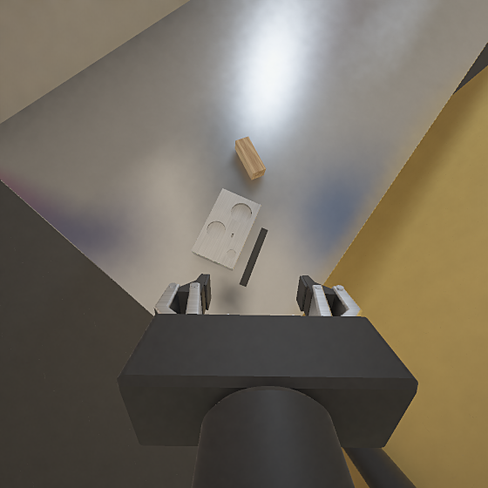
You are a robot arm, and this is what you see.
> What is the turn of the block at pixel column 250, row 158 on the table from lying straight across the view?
64°
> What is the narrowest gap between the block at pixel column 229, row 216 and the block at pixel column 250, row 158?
7.5 cm
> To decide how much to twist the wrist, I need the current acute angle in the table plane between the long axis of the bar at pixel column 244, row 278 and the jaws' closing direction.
69°
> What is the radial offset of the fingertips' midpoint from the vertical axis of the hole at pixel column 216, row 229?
12.8 cm
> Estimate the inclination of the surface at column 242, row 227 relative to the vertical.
90°
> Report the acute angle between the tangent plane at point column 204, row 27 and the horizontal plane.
0°
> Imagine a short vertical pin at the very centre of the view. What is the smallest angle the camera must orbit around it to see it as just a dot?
14°
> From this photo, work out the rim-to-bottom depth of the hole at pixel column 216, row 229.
0.6 cm
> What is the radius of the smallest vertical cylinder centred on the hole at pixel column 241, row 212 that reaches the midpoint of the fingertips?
16.2 cm
